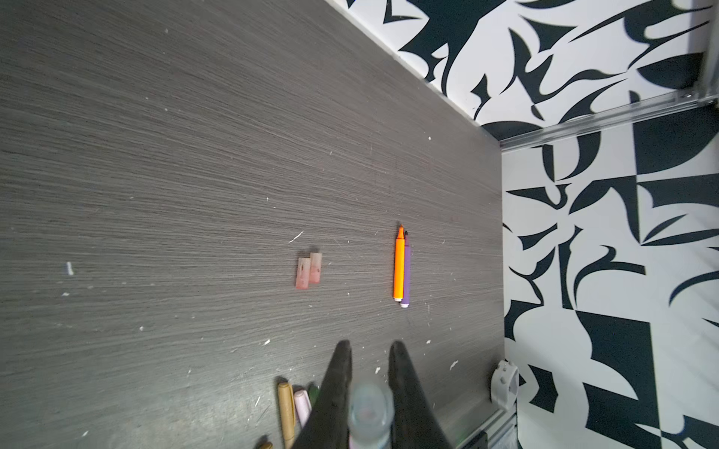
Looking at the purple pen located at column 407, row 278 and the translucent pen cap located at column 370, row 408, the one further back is the purple pen.
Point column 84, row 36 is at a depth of 21 cm.
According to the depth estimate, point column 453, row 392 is 54 cm from the camera.
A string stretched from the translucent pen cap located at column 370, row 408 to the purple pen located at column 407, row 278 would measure 39 cm.
